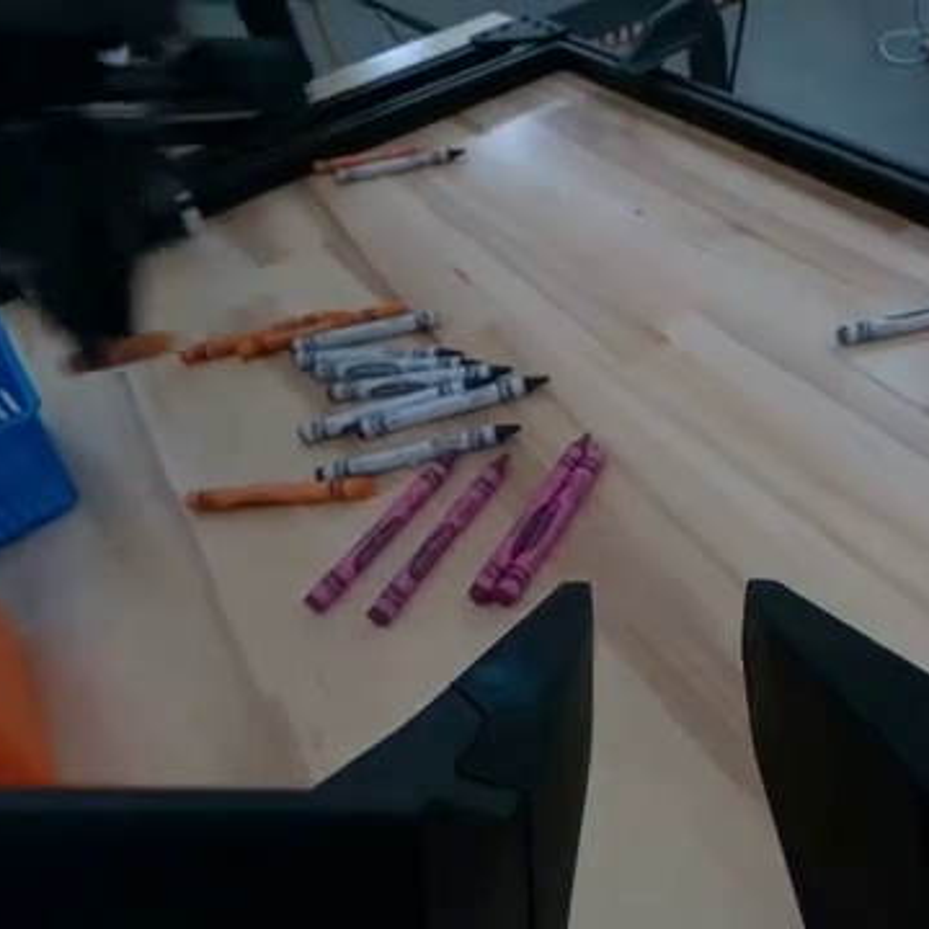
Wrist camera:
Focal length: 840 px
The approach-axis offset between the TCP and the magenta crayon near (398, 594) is 7.3 in.
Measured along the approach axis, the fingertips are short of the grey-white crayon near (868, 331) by 11.2 in.
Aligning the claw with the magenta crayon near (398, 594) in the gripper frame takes 3.2 in left and 4.0 in down.
